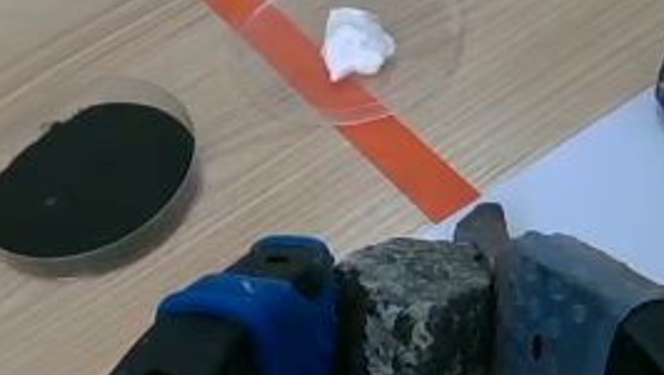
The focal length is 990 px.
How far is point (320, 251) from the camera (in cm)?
13.9
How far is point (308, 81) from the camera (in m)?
0.390
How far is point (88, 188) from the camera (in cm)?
37.0
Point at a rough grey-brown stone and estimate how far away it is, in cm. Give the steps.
Pixel: (398, 363)
Opposite edges: (335, 340), (492, 351)
Span in the image = sqrt((492 - 335)**2 + (351 - 340)**2) = 157 px
Actual span ~ 2.3 cm
Distance = focal length * actual span / span in the image = 990 * 2.3 / 157 = 14.5 cm
